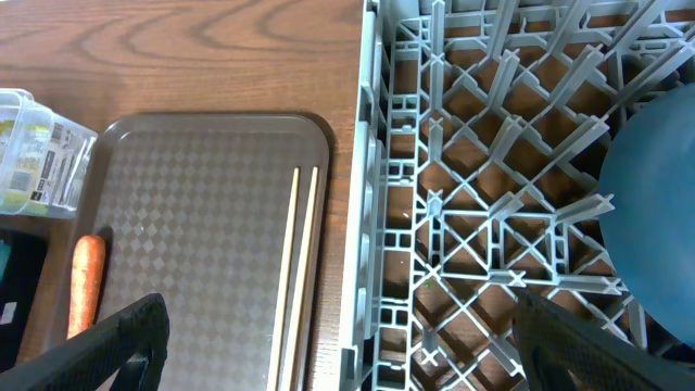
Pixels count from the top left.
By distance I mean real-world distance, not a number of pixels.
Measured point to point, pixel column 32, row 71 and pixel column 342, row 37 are 18.1 inches apart.
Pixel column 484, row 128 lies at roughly 13.0 inches from the camera.
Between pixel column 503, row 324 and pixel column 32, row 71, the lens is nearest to pixel column 503, row 324.
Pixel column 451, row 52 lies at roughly 14.0 inches from the camera.
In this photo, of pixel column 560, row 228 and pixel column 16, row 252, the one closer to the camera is pixel column 560, row 228.
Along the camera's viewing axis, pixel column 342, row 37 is 15.6 inches out.
